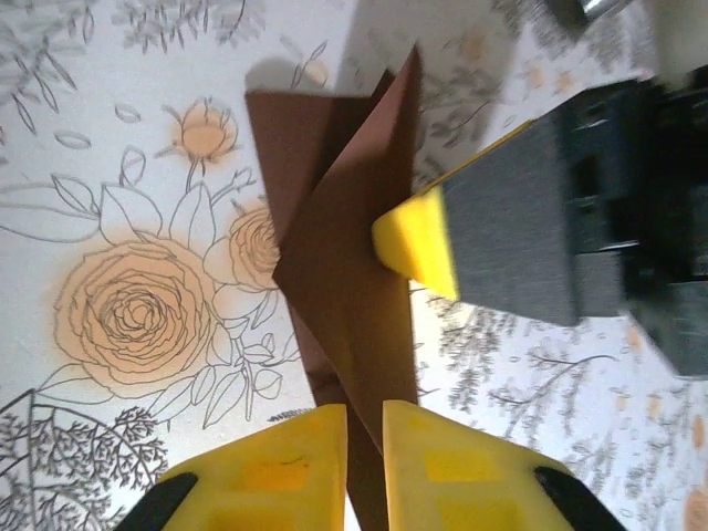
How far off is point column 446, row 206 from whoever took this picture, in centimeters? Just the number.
12
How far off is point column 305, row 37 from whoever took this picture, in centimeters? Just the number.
15
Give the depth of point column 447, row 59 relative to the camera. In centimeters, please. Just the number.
19
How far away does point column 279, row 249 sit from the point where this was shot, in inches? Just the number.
5
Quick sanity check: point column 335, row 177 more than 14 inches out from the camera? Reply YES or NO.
NO
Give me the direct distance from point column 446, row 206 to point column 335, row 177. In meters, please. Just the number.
0.05
